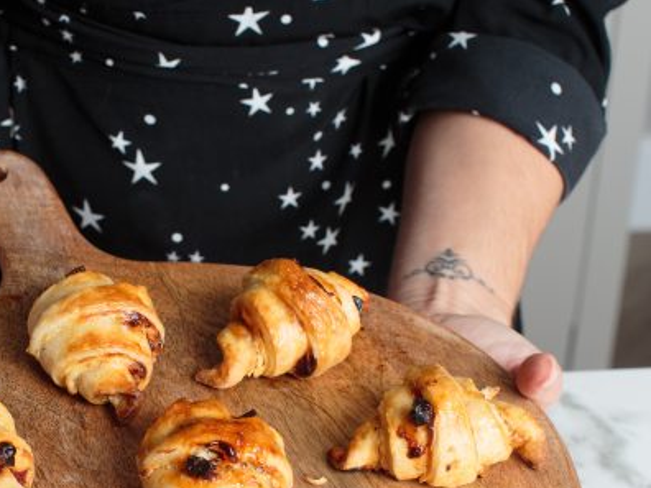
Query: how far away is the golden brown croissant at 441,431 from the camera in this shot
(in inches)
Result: roughly 31.4 inches
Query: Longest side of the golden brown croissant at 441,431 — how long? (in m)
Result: roughly 0.097 meters
